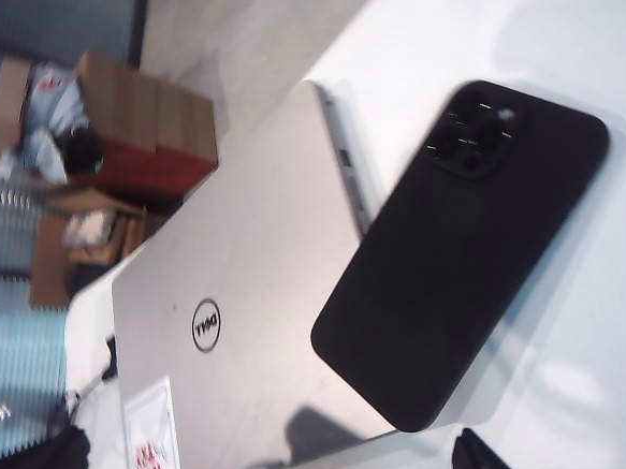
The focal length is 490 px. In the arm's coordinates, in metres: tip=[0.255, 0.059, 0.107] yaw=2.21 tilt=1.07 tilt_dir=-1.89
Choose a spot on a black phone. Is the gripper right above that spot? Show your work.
Black phone: at (462, 248)
Going straight down, the gripper lands at: (577, 418)
Error right in the image ≈ -0.034 m
Error up in the image ≈ 0.074 m
Image right, in the arm's axes = (cos(yaw), sin(yaw)) = (cos(2.21), sin(2.21)) = (-0.597, 0.803)
Image up, in the arm's axes = (-sin(yaw), cos(yaw)) = (-0.803, -0.597)
Move = error right × image right + error up × image up = -0.034 × (-0.597, 0.803) + 0.074 × (-0.803, -0.597) = (-0.039, -0.071) m
Goal = tip + move = (0.255, 0.059) + (-0.039, -0.071) = (0.216, -0.012) m
Distance to move = √((-0.039)² + (-0.071)²) = 0.081 m
Lined up (within 0.02 m)? 0.081 ≥ 0.02, so no
